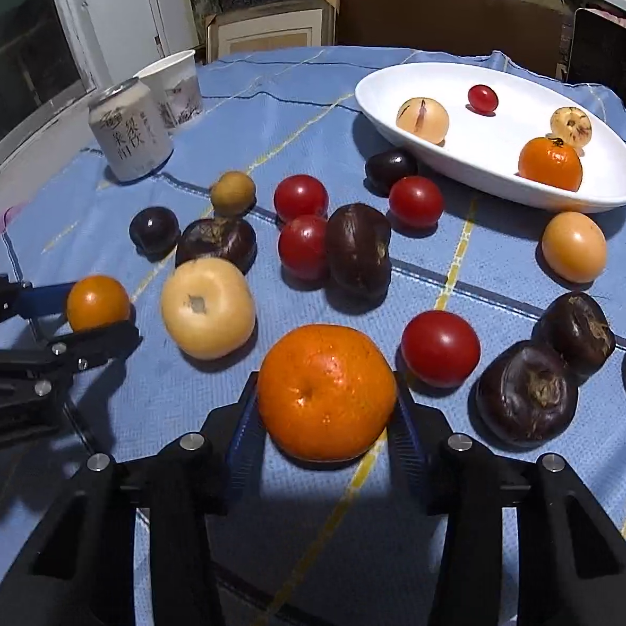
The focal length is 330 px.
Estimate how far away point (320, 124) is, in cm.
26.6
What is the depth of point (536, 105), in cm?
25.5
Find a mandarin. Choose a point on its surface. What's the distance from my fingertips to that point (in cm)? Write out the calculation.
Where the fingertips would meet: at (330, 387), depth ~ 12.9 cm
Mandarin: at (326, 393), depth ~ 9.1 cm
Forward = object depth - fingertip depth = 9.1 - 12.9 = -3.8 cm
Right of the fingertips ~ -0.2 cm
Down from the fingertips ~ -0.9 cm
Total distance = sqrt(forward**2 + right**2 + down**2) = sqrt((-3.8)**2 + (-0.2)**2 + (-0.9)**2) = 3.9 cm
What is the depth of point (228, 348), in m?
0.128
